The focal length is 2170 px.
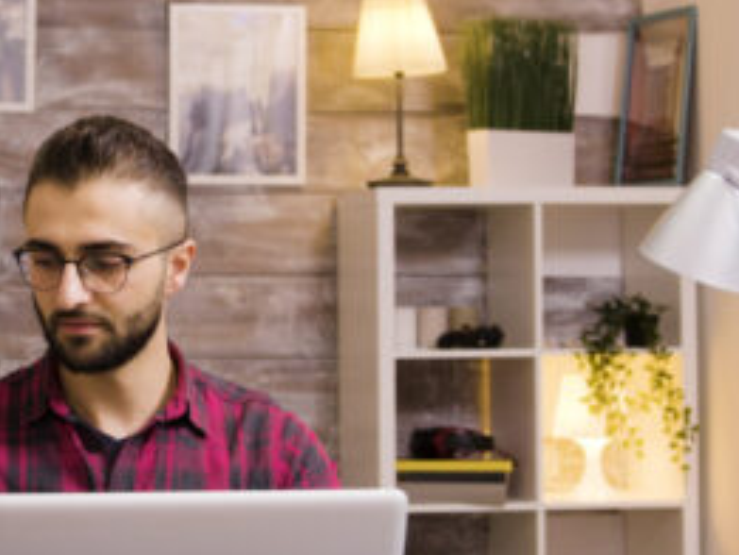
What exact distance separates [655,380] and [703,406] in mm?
188

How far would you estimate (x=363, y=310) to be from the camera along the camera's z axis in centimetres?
547

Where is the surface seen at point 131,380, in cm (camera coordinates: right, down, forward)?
(-28, 12, 259)

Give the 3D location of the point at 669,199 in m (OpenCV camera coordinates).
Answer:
(0.74, -0.20, 5.54)

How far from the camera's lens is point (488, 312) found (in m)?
5.82

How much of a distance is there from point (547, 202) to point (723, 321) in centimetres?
53

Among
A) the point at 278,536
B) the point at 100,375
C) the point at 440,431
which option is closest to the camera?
the point at 278,536

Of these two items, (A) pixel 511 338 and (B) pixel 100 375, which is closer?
(B) pixel 100 375

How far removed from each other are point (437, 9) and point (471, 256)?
659 millimetres

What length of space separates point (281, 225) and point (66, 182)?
321cm

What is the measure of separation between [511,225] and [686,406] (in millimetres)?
634

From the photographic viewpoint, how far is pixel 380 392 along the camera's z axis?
5.38m

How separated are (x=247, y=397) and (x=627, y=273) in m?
3.24

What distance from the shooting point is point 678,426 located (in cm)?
555

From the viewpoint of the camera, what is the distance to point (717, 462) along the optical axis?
5592 millimetres

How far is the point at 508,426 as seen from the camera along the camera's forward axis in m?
5.67

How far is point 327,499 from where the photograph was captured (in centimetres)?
202

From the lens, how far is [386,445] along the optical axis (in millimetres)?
5343

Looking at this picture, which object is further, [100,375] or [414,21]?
[414,21]

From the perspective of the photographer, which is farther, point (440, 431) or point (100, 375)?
point (440, 431)

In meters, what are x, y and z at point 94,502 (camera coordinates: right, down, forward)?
(-0.25, 0.20, 1.94)

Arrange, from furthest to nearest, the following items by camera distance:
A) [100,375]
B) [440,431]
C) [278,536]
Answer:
[440,431]
[100,375]
[278,536]

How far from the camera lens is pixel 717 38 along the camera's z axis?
5.52 meters
